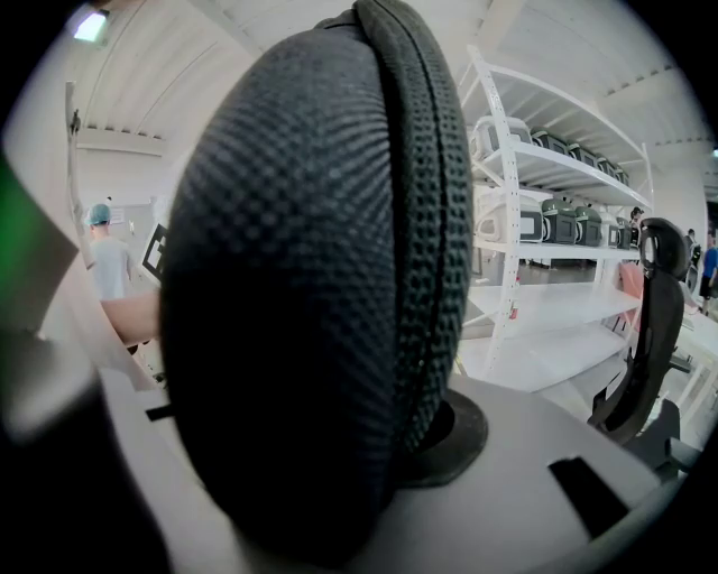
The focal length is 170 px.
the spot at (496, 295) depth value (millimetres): 961
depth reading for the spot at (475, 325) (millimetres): 1273
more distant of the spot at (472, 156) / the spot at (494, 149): spot at (472, 156)
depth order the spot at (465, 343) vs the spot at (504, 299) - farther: spot at (465, 343)
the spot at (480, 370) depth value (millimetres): 951
